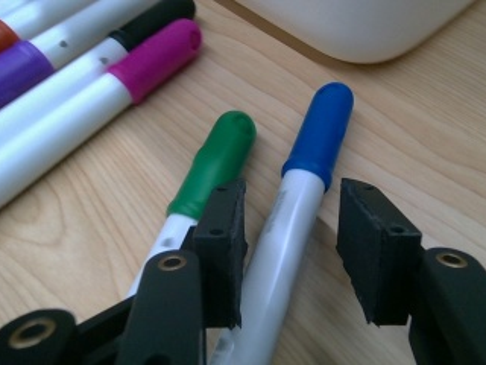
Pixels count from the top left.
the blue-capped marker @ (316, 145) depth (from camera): 10cm
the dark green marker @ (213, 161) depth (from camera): 10cm
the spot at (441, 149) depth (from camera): 13cm
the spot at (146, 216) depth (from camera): 12cm
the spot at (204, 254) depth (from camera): 7cm
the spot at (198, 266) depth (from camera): 6cm
